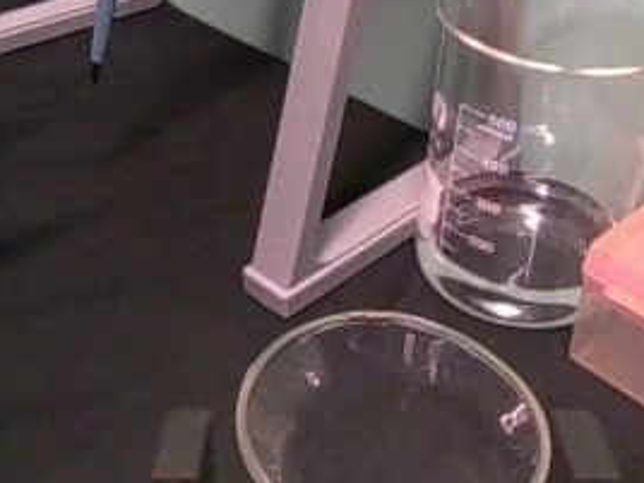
The distance from the camera to pixel (580, 359) comes out to 365 mm.
The distance from the camera to pixel (198, 1) is 604 mm.
From the look of it, pixel (42, 236) is 411 mm from the camera.
Out of pixel (279, 15) and pixel (556, 193), the one further from the camera is pixel (279, 15).
The z-distance from the camera to pixel (431, 315) is 384 mm.
